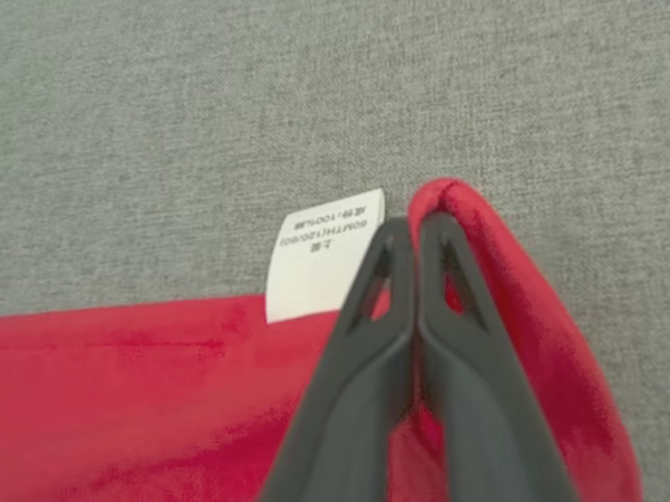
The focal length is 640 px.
Input: What distance is point (159, 243) from the camera at (cm)? No need to be exact. Answer in JSON.
Output: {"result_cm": 17}
Input: Give the depth of point (547, 55) relative to the camera. (Unit: cm) No need to be exact. Answer in JSON.
Output: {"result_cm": 15}
Input: Can you tell how far point (210, 16) is from the camera (cm)? No need to be exact. Answer in JSON.
Output: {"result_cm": 20}
Input: Which sits in front relative to the camera, point (484, 47) or point (46, 53)? Answer in JSON.
Output: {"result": "point (484, 47)"}
Input: Which is nearest the camera out of point (381, 17) and point (489, 133)? Answer in JSON.
Output: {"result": "point (489, 133)"}
Input: Could you work out the distance between point (489, 133) and point (210, 16) (cm)? No need to be exact. Answer in JSON.
Output: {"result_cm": 10}
